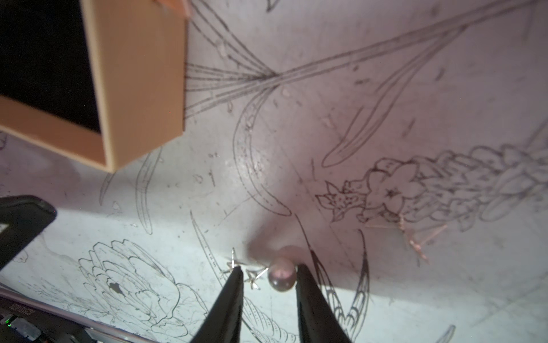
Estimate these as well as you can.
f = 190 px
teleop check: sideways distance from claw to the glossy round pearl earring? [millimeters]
right by 6 mm

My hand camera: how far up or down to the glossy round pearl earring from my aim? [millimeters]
up by 5 mm

